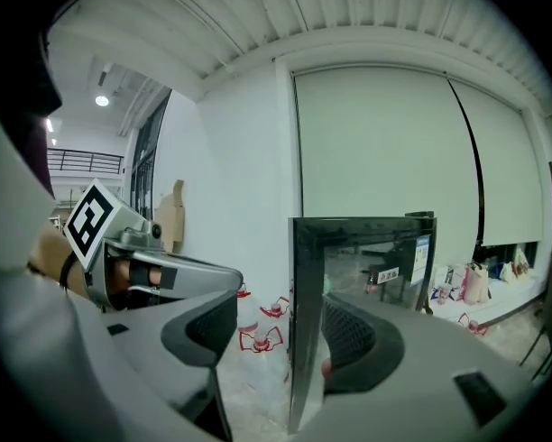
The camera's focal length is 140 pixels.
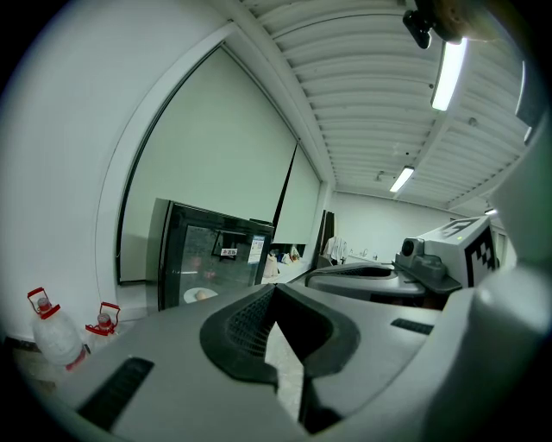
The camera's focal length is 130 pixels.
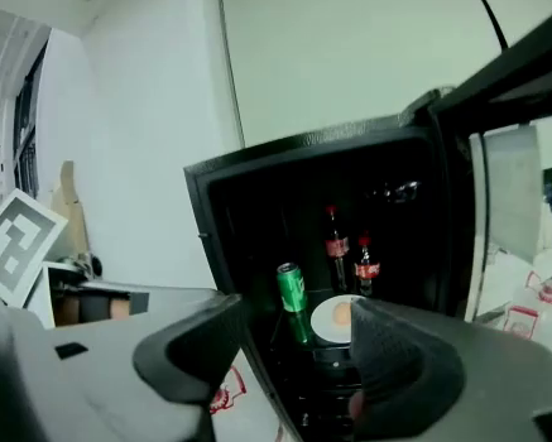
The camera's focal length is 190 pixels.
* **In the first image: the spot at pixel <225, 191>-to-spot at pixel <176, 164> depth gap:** 36.2 cm
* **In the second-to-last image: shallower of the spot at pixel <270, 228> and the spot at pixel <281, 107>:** the spot at pixel <270, 228>
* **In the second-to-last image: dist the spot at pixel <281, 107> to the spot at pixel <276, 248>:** 241.5 cm
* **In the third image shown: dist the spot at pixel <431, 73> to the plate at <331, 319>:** 115.7 cm
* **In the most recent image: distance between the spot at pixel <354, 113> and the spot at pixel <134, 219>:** 126.2 cm
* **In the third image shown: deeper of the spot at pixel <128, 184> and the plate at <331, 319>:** the spot at pixel <128, 184>
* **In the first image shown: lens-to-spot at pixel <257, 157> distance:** 102.3 cm
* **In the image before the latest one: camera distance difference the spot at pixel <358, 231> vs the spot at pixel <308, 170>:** 93.2 cm
